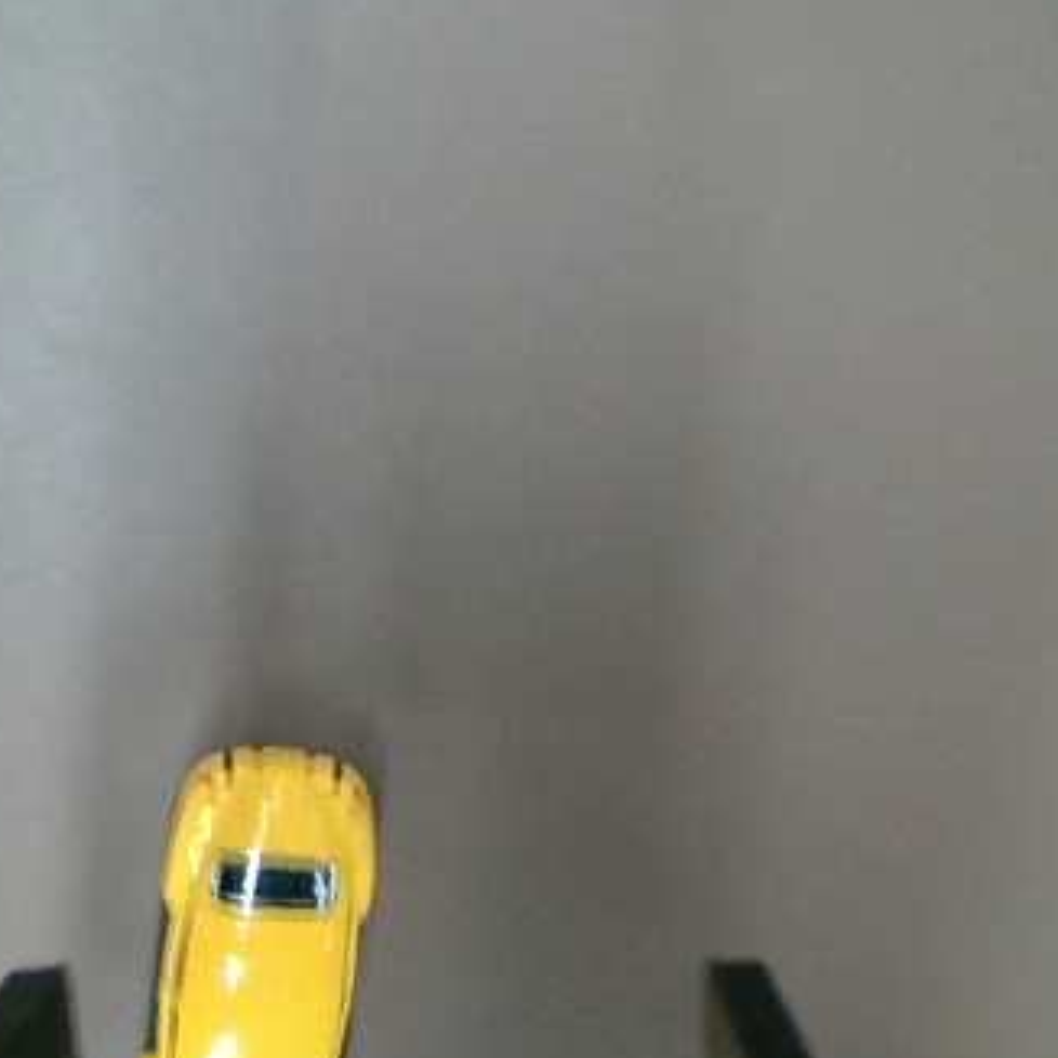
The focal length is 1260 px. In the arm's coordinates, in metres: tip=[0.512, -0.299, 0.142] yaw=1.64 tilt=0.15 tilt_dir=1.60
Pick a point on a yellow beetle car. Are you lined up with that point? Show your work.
Yellow beetle car: pixel (270, 851)
Where the gripper would land: (346, 757)
Error right in the image ≈ -0.017 m
Error up in the image ≈ -0.011 m
Image right, in the arm's axes = (cos(yaw), sin(yaw)) = (cos(1.64), sin(1.64)) = (-0.069, 0.998)
Image up, in the arm's axes = (-sin(yaw), cos(yaw)) = (-0.998, -0.069)
Move = error right * image right + error up * image up = -0.017 * (-0.069, 0.998) + (-0.011) * (-0.998, -0.069) = (0.012, -0.016) m
New position = tip + move = (0.512, -0.299) + (0.012, -0.016) = (0.524, -0.315) m
Length of the move = sqrt(0.012^2 + (-0.016)^2) = 0.02000 m
Lined up (within 0.02 m)? 0.02000 >= 0.02, so no
